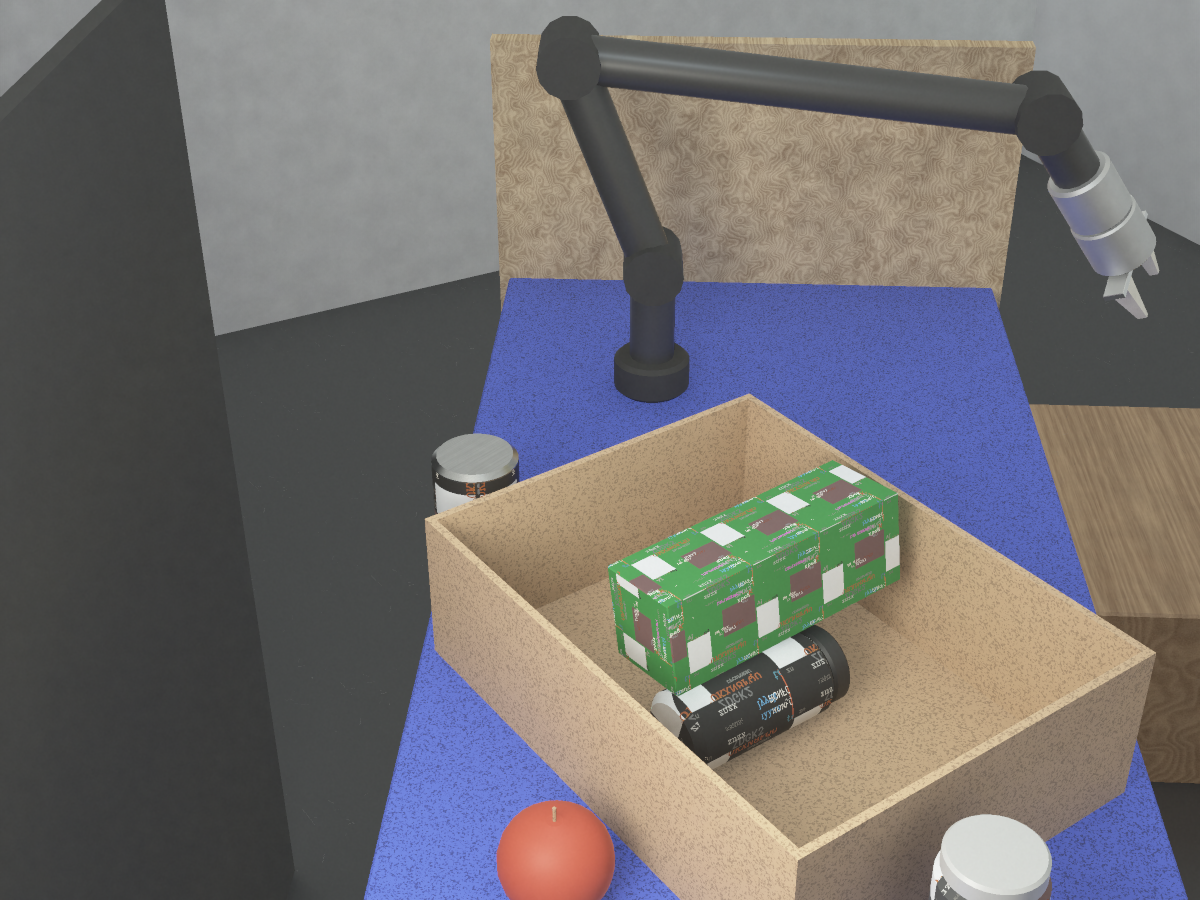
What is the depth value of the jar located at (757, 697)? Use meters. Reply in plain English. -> The camera is 1.09 meters from the jar located at (757, 697).
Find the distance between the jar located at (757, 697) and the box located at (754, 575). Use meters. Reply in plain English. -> I get 0.08 meters.
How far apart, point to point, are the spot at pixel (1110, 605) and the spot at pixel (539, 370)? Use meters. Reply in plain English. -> Straight line: 1.08 meters.
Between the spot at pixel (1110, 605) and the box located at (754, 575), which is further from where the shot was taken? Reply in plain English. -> The spot at pixel (1110, 605) is the more distant one.
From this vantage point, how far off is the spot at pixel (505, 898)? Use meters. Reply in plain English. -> 1.02 meters, roughly.
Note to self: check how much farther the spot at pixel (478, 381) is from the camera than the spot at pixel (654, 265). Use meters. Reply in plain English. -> About 2.00 meters further away.
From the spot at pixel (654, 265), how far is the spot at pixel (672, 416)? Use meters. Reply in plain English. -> Around 0.15 meters.
